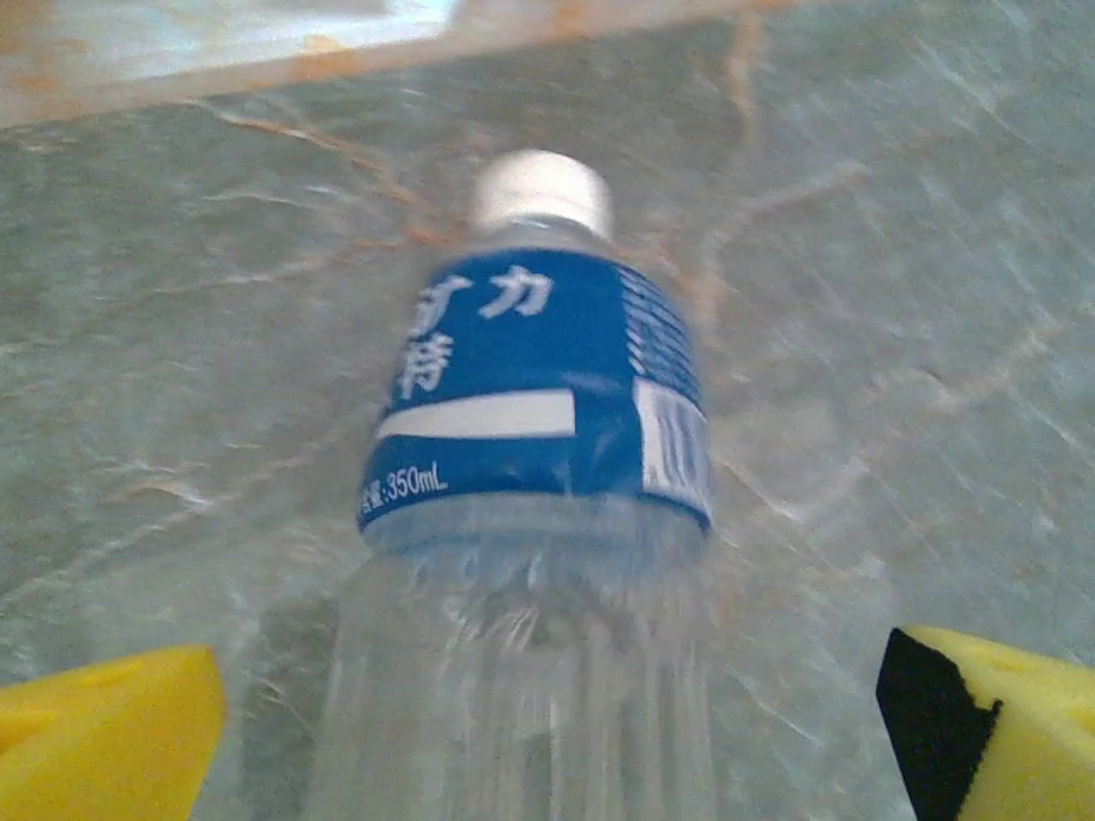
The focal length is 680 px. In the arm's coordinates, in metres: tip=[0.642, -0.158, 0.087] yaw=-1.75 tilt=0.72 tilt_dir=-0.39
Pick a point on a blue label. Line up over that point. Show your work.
Blue label: at (544, 380)
Going straight down, the gripper lands at: (505, 632)
Error right in the image: about 0.001 m
Error up in the image: about 0.042 m
Image right, in the arm's axes = (cos(yaw), sin(yaw)) = (cos(-1.75), sin(-1.75)) = (-0.178, -0.984)
Image up, in the arm's axes = (-sin(yaw), cos(yaw)) = (0.984, -0.178)
Move = error right * image right + error up * image up = 0.001 * (-0.178, -0.984) + 0.042 * (0.984, -0.178) = (0.041, -0.008) m
Target = tip + move = (0.642, -0.158) + (0.041, -0.008) = (0.683, -0.166) m
Distance to move = sqrt(0.041^2 + (-0.008)^2) = 0.042 m
Lined up already (within 0.02 m)? 0.042 >= 0.02, so no
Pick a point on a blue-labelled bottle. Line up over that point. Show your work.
Blue-labelled bottle: at (519, 679)
Going straight down, the gripper lands at: (505, 632)
Error right in the image: about 0.003 m
Error up in the image: about -0.011 m
Image right, in the arm's axes = (cos(yaw), sin(yaw)) = (cos(-1.75), sin(-1.75)) = (-0.178, -0.984)
Image up, in the arm's axes = (-sin(yaw), cos(yaw)) = (0.984, -0.178)
Move = error right * image right + error up * image up = 0.003 * (-0.178, -0.984) + (-0.011) * (0.984, -0.178) = (-0.011, -0.001) m
Target = tip + move = (0.642, -0.158) + (-0.011, -0.001) = (0.631, -0.159) m
Distance to move = sqrt((-0.011)^2 + (-0.001)^2) = 0.011 m
Lined up already (within 0.02 m)? 0.011 < 0.02, so yes
